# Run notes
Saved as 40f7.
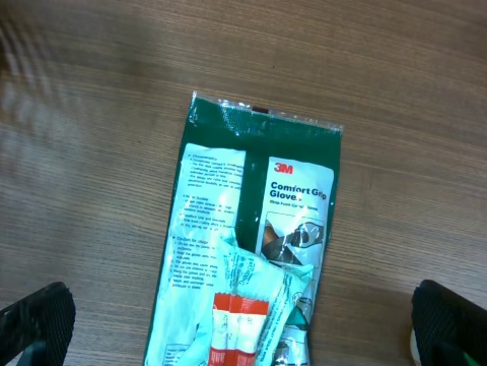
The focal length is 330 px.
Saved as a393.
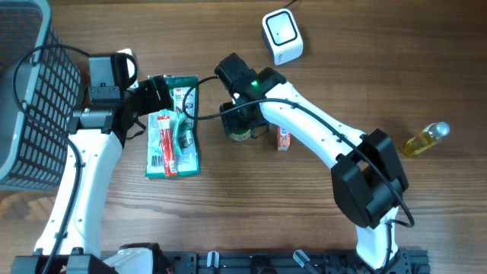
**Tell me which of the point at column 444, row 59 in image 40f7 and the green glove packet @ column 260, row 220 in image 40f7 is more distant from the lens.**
the point at column 444, row 59 in image 40f7

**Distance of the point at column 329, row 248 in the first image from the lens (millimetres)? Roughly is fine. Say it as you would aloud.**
two hundred eighty-five millimetres

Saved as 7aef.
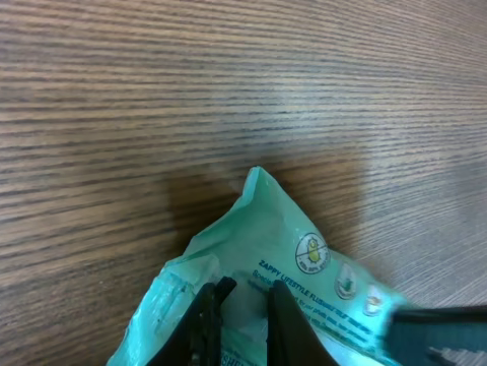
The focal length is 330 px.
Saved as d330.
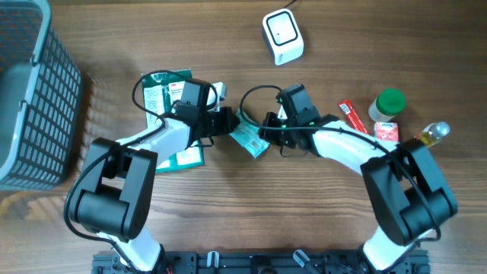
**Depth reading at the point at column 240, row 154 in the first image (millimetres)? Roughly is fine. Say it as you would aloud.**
two hundred seventy-six millimetres

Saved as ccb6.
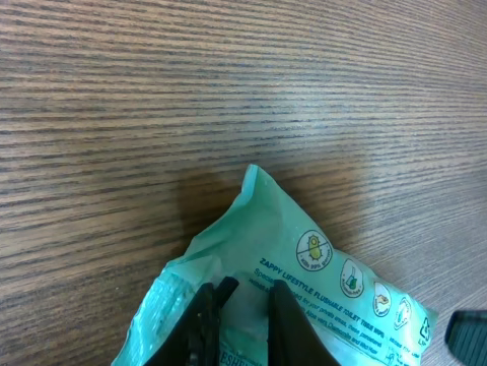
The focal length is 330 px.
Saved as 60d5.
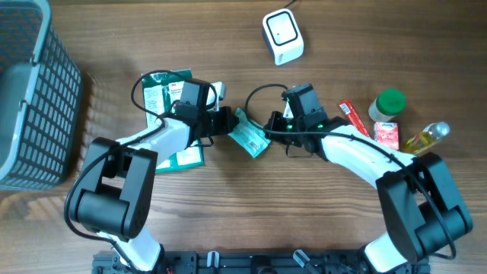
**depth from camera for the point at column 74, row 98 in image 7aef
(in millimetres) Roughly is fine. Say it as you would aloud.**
eighty-six millimetres

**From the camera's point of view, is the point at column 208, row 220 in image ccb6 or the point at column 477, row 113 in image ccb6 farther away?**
the point at column 477, row 113 in image ccb6

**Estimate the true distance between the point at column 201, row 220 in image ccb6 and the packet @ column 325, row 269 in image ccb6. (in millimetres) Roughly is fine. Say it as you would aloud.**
forty-two millimetres

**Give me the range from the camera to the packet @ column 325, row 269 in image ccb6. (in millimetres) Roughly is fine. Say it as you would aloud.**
one hundred two millimetres

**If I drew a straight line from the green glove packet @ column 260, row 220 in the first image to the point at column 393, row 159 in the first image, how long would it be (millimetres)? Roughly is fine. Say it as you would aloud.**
one hundred forty-three millimetres

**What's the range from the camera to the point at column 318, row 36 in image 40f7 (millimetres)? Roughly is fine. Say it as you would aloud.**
three hundred nineteen millimetres

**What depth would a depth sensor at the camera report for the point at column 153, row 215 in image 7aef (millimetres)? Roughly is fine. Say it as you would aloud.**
ninety-nine millimetres

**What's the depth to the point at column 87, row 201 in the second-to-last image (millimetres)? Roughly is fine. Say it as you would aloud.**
eighty-eight millimetres

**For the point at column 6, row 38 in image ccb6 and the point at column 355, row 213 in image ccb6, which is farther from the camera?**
the point at column 355, row 213 in image ccb6

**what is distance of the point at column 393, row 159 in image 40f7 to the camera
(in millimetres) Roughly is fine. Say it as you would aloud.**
three hundred seven millimetres

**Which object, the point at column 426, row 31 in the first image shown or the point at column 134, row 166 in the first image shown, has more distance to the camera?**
the point at column 426, row 31 in the first image shown

